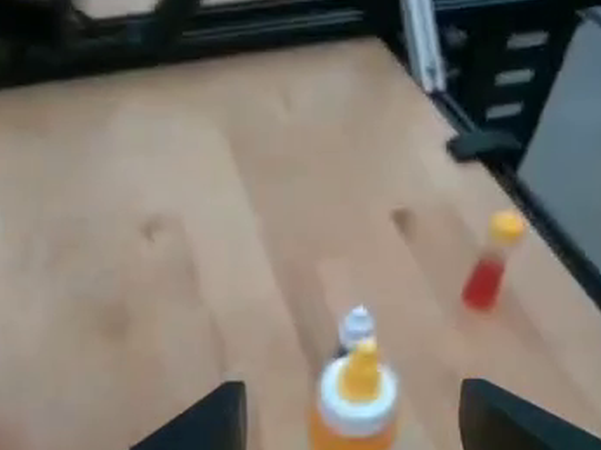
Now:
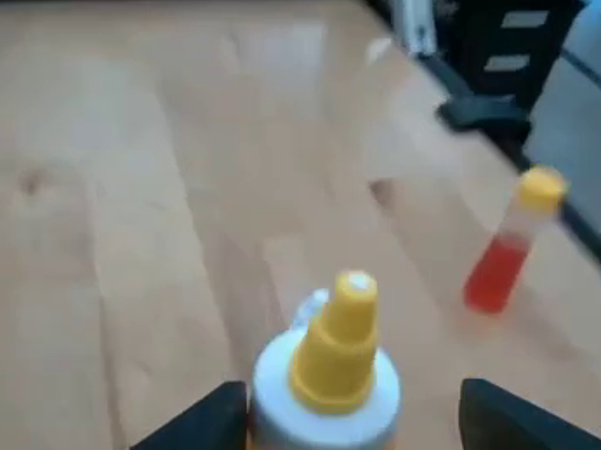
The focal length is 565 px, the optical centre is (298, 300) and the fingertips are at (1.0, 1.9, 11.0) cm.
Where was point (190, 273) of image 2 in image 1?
[267, 292]
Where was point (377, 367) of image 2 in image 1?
[382, 376]
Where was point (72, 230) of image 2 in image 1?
[181, 263]
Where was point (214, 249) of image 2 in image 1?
[283, 272]
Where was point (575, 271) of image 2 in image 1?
[550, 270]
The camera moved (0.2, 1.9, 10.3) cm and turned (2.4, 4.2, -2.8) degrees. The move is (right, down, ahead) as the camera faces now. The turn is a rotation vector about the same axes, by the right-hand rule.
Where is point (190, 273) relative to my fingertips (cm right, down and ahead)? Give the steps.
Match in image 1: (267, 292)
Lens distortion: small
Without the rotation = (267, 292) rotated by (-2.4, -4.2, 2.8) degrees = (225, 313)
Disparity in y = 313 - 273 = 40 px
Pixels from centre = 313 - 300 = 13 px
Depth = (focal length · move down - pixels from centre · move ahead) / disparity = (565 · 1.9 - 13 · 10.3) / 40 = (1073.5 - 133.9) / 40 = 939.6 / 40 = 23.5 cm
Right of the camera = (x - centre x) · depth / focal length = (190 - 298) · 23.5 / 565 = -4.5 cm
Down from the camera = (y - centre y) · depth / focal length = (273 - 300) · 23.5 / 565 = -1.1 cm
Offset = (right, down, depth) - fingertips = (-4.5, -1.1, 23.5) - (1.0, 1.9, 11.0) = (-5.5, -3.0, 12.5) cm
Is that point where the fingertips would close? no
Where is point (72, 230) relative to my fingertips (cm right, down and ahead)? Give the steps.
Match in image 1: (181, 263)
Lens distortion: small
Without the rotation = (181, 263) rotated by (-2.4, -4.2, 2.8) degrees = (139, 279)
Disparity in x = 139 - 72 = 67 px
Pixels from centre = 139 - 298 = -159 px
Depth = (focal length · move right - pixels from centre · move ahead) / disparity = (565 · 0.2 - (-159) · 10.3) / 67 = (113 - (-1637.7)) / 67 = 1750.7 / 67 = 26.1 cm
Right of the camera = (x - centre x) · depth / focal length = (72 - 298) · 26.1 / 565 = -10.4 cm
Down from the camera = (y - centre y) · depth / focal length = (230 - 300) · 26.1 / 565 = -3.2 cm
Offset = (right, down, depth) - fingertips = (-10.4, -3.2, 26.1) - (1.0, 1.9, 11.0) = (-11.4, -5.1, 15.1) cm
Is that point where the fingertips would close? no
